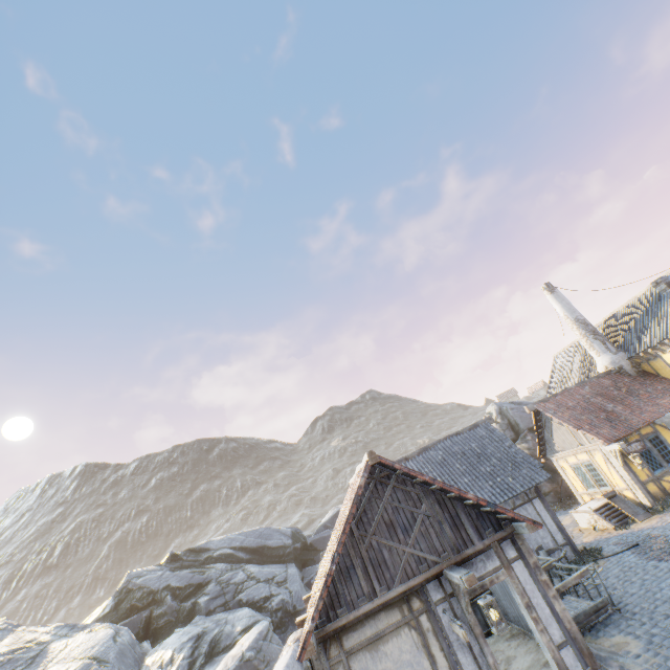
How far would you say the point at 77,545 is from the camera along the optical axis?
7544 cm

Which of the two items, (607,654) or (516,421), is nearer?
(607,654)

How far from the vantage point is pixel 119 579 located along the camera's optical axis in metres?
66.9

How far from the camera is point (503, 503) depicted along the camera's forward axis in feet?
44.5

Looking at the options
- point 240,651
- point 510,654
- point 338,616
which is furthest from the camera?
point 240,651

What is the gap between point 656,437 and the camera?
1556cm

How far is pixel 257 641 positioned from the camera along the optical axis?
45.4 feet

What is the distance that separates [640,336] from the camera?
1861 cm

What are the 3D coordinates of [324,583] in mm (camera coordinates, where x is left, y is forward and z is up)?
(242, 7367, -5468)

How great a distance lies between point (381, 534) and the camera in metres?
8.38

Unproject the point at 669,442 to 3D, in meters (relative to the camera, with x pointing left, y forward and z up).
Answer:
(-15.44, 15.46, -4.95)

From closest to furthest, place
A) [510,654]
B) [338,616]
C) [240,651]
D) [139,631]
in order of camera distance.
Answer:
[338,616], [510,654], [240,651], [139,631]

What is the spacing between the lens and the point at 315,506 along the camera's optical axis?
6594 centimetres

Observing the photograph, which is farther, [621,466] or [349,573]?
[621,466]

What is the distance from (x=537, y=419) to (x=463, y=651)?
45.8ft

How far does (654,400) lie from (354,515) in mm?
17453

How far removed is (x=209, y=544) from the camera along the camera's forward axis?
82.2 feet

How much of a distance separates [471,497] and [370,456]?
8.61ft

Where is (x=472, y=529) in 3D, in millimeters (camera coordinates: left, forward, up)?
(-3470, 8445, -4896)

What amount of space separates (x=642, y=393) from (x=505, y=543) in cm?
1480

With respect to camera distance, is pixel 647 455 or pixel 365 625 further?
pixel 647 455

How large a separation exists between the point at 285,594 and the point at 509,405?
66.4 ft

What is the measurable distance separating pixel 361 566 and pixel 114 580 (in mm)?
85409
